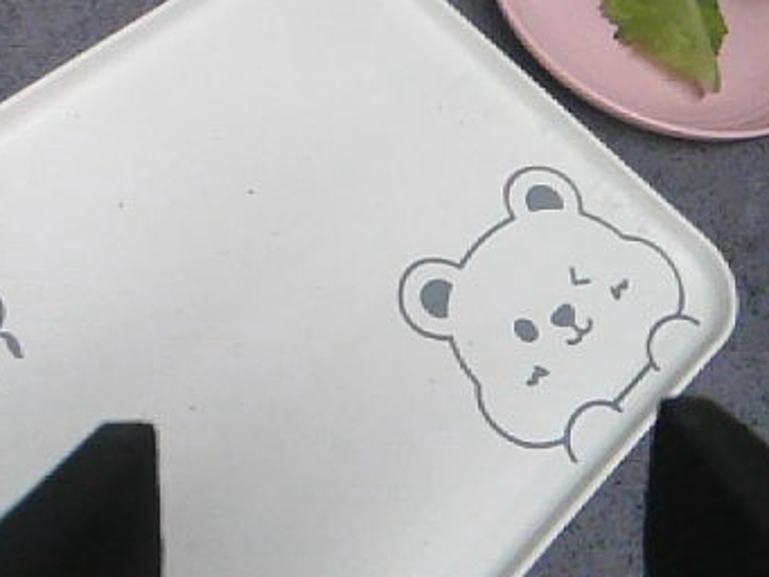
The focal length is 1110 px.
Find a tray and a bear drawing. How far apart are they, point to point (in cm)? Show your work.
Tray: at (292, 228), depth: about 45.6 cm
Bear drawing: at (551, 312), depth: about 46.3 cm
Offset in the image plane: about 11.3 cm
Depth offset = 46.3 - 45.6 = 0.7 cm
Total distance = sqrt(offset in the image plane^2 + depth offset^2) = sqrt(11.3^2 + 0.7^2) = 11.3 cm
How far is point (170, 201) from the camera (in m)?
0.45
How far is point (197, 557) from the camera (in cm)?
38.9
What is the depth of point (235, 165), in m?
0.46
